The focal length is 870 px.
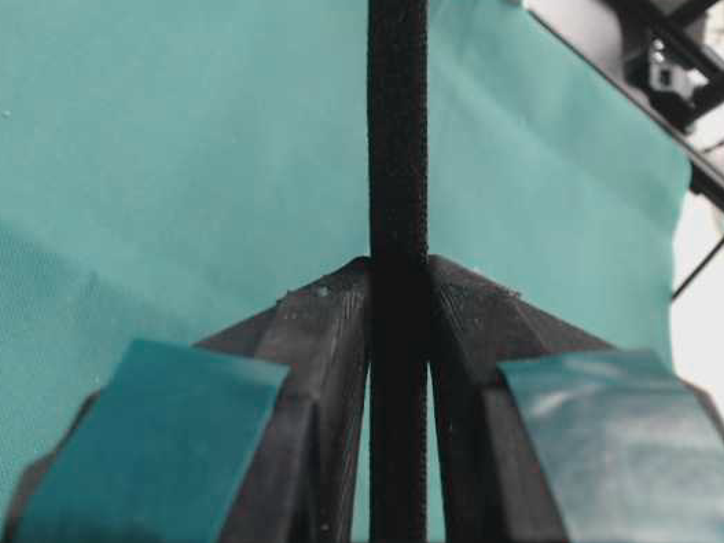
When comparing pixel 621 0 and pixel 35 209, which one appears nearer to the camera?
pixel 35 209

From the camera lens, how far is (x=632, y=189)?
0.615 metres

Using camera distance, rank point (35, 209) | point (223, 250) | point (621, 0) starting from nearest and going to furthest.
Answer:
point (35, 209) < point (223, 250) < point (621, 0)

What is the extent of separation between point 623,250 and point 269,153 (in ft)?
0.878

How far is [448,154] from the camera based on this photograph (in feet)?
1.648

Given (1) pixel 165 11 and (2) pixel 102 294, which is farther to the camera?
(1) pixel 165 11

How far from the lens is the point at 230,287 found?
36.6 cm

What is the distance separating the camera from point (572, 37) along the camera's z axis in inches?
27.83

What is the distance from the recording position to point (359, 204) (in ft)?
1.438

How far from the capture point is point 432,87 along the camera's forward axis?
0.523m

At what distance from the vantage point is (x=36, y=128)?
345 mm

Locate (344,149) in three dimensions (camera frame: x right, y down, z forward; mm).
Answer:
(-9, -63, 450)

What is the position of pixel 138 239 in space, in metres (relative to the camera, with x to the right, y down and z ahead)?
(-0.089, -0.013, 0.349)

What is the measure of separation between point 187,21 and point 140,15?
1.00 inches

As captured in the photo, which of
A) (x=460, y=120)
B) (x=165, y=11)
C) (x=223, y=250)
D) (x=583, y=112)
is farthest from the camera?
(x=583, y=112)

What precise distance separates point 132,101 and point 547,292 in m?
0.253

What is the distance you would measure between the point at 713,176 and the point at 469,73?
0.887 ft

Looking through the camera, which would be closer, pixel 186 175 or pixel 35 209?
pixel 35 209

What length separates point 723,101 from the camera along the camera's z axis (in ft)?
2.479

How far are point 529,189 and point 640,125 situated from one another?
17.2 centimetres

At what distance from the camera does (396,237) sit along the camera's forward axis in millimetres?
152

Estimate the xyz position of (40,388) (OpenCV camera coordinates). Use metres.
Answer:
(-0.109, 0.040, 0.299)
